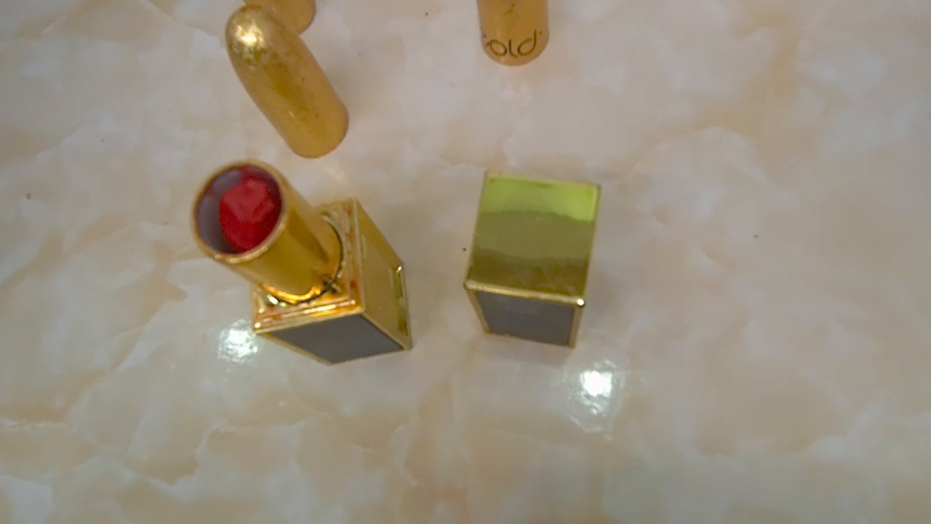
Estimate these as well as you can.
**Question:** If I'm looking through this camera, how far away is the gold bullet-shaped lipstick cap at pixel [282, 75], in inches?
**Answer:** I'd estimate 5.1 in.

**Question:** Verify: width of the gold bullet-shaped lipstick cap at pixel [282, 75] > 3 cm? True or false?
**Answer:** false

